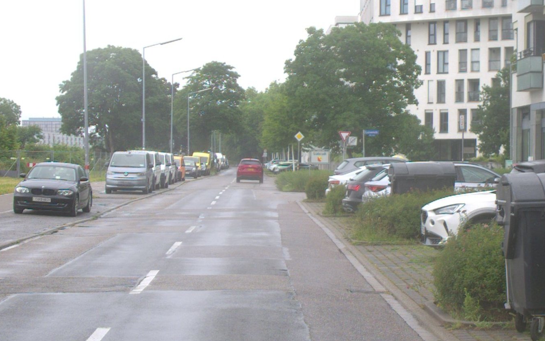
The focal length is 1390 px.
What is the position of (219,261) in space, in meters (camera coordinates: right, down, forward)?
(-0.84, 1.42, 21.91)

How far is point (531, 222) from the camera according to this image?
11840 millimetres

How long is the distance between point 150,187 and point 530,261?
50.7 m

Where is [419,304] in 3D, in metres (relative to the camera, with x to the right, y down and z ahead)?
(1.76, 1.59, 16.66)

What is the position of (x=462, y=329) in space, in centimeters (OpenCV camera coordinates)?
(185, 154, 1356)

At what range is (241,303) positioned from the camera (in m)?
15.5

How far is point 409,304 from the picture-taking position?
16.7 m

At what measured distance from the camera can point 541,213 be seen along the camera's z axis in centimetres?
1183

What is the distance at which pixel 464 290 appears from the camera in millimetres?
13834

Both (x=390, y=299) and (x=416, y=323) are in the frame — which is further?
(x=390, y=299)

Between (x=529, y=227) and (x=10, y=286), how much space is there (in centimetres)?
817

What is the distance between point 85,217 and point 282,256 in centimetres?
1557

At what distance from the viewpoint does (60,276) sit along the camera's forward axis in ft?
63.9

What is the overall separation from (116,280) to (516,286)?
7426 mm

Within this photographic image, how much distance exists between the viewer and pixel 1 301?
630 inches

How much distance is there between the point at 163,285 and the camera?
17904 mm

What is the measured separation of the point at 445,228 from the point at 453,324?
23.2 feet

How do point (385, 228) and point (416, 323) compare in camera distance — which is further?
point (385, 228)

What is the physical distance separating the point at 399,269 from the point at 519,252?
368 inches

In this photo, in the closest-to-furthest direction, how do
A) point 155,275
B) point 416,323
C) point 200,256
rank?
point 416,323 < point 155,275 < point 200,256

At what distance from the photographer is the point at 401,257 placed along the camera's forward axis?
24046 millimetres

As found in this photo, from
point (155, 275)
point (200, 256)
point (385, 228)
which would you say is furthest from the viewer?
point (385, 228)

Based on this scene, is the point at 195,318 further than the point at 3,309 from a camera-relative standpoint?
No
